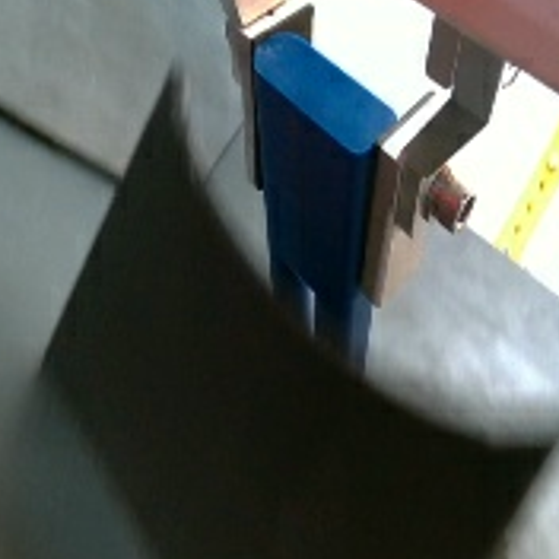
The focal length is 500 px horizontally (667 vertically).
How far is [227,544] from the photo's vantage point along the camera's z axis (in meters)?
0.107

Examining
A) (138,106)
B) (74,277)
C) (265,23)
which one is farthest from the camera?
(138,106)

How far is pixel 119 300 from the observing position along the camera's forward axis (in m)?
0.137

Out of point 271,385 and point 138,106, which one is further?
point 138,106

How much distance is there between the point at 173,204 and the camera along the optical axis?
0.434 feet

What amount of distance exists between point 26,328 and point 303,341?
0.097 meters

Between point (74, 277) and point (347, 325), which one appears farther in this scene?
point (74, 277)

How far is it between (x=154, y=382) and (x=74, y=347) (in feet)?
0.108

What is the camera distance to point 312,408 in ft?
0.333

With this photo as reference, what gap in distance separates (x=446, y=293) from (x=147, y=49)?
29.1 centimetres

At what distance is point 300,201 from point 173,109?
0.040 metres

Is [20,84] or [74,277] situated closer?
[74,277]

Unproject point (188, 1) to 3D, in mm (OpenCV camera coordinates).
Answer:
(-86, -199, 489)

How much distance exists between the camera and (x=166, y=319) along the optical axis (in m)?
0.127

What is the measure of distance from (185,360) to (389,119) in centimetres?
6.4

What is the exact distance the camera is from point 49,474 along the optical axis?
0.114 meters

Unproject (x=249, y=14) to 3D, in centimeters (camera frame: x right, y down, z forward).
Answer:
(-0.8, -5.1, 12.9)

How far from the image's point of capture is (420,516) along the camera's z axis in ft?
0.285

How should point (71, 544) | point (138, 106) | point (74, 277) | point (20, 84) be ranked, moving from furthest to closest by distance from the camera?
point (138, 106), point (20, 84), point (74, 277), point (71, 544)

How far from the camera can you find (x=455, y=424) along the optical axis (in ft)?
0.284

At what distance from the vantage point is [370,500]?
9.2 centimetres

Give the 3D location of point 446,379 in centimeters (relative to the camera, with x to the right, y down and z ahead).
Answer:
(11.8, 5.3, 34.5)

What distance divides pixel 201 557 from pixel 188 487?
1.2 centimetres
